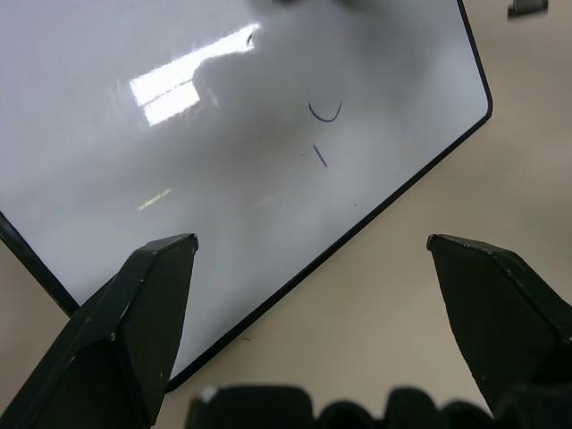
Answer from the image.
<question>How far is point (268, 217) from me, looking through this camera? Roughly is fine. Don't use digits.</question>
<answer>Seventeen centimetres</answer>
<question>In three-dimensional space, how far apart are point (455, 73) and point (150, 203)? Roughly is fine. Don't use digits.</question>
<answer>Twenty-one centimetres</answer>
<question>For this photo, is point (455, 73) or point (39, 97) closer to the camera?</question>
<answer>Point (39, 97)</answer>
